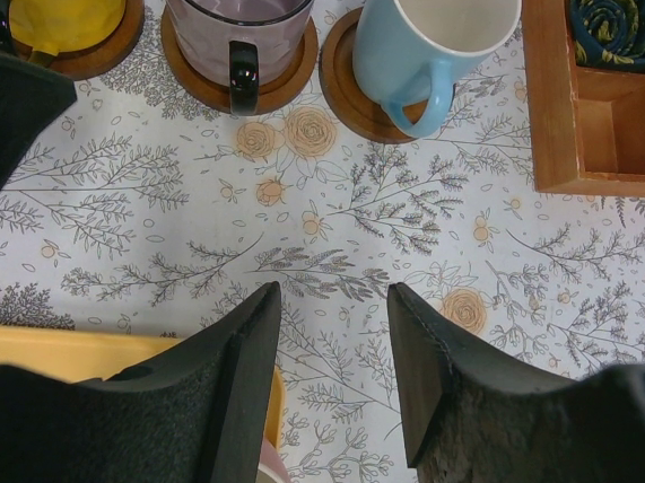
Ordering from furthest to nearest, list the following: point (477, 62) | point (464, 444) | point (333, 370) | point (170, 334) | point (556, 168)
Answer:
point (556, 168) → point (333, 370) → point (170, 334) → point (477, 62) → point (464, 444)

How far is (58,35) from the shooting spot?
0.26m

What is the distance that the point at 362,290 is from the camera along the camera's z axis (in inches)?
12.74

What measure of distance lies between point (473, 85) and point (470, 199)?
0.10 meters

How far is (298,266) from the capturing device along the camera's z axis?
1.034 feet

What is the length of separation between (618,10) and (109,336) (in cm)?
45.9

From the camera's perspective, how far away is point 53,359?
0.27 m

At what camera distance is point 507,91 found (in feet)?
1.22

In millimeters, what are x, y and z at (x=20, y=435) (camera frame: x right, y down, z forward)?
(-24, 15, 35)

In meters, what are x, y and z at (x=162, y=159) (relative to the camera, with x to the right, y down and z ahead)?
(-0.109, -0.056, 0.302)

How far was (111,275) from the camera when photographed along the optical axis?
0.29m

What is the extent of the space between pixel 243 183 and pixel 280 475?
0.19 meters

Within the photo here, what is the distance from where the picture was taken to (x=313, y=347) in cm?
31.1

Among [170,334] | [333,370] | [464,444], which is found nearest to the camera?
[464,444]

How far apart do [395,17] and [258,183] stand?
0.466 feet

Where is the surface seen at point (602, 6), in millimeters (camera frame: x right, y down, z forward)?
(231, -195, 353)

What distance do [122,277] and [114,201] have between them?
5.0cm

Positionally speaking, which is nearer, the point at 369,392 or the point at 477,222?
the point at 369,392

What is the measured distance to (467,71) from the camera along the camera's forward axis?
0.26 metres

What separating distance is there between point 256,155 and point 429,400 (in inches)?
10.20

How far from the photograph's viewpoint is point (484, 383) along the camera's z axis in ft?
0.21
